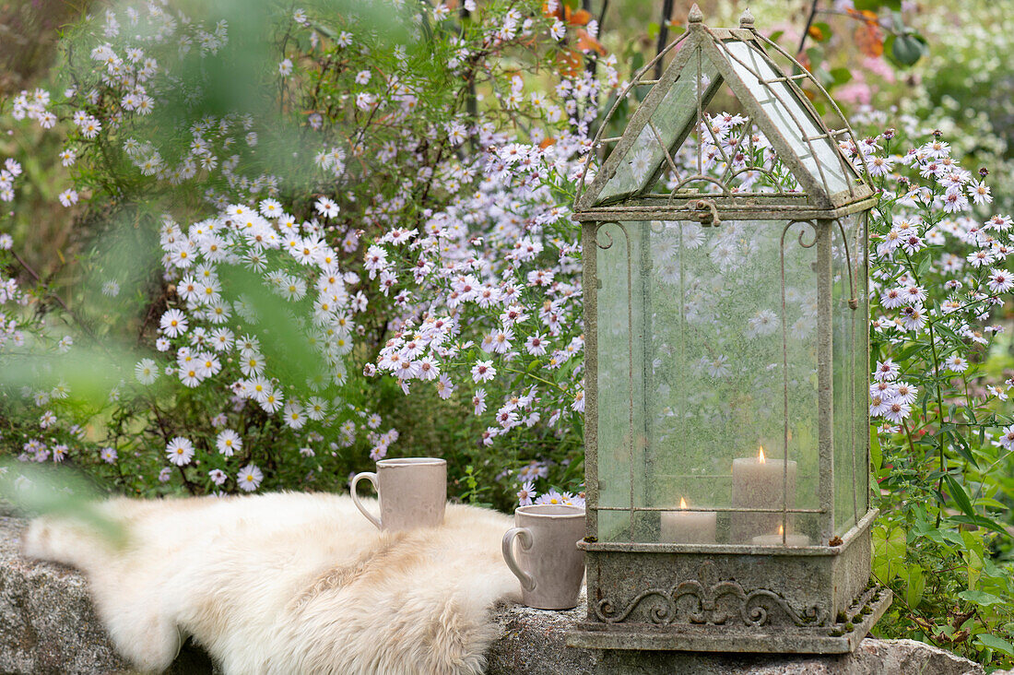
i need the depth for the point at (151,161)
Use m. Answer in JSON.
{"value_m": 0.76}
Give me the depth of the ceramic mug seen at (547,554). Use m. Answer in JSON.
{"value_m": 1.51}
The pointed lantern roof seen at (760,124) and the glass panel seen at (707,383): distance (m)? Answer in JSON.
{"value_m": 0.26}
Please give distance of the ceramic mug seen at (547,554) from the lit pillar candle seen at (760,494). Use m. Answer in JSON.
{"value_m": 0.25}
